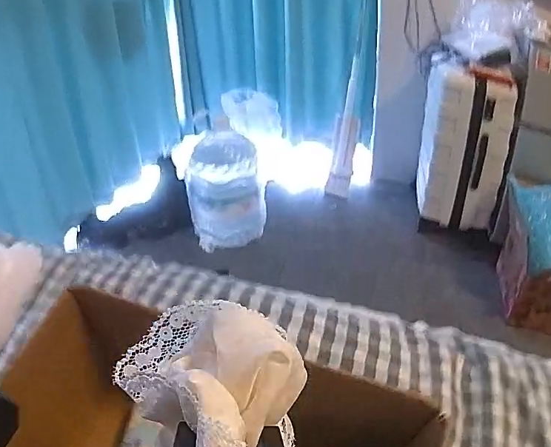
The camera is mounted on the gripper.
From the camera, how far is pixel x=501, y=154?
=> Close to 140.9 cm.
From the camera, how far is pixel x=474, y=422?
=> Close to 29.6 cm.
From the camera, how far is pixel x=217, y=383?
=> Close to 10.9 cm.
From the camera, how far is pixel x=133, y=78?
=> Close to 174.5 cm.
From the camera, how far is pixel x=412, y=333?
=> Close to 37.4 cm.
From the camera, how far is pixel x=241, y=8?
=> Close to 187.7 cm.
